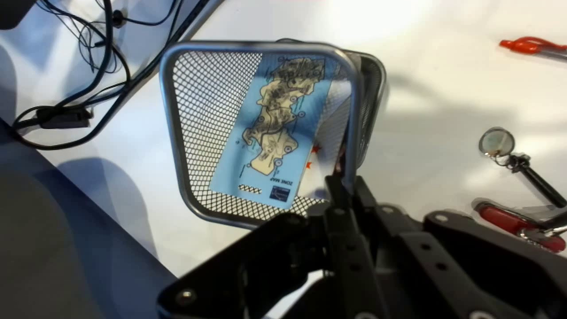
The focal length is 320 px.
the spot at pixel 395,173 distance to camera ... 37.0 cm
the spot at pixel 8,121 distance to camera ... 51.4 cm
the spot at pixel 151,87 distance to camera ... 42.5 cm
the spot at pixel 114,61 distance to camera ... 42.4 cm
the spot at pixel 101,13 distance to camera ... 40.6 cm
the spot at pixel 124,101 distance to camera ... 44.3 cm
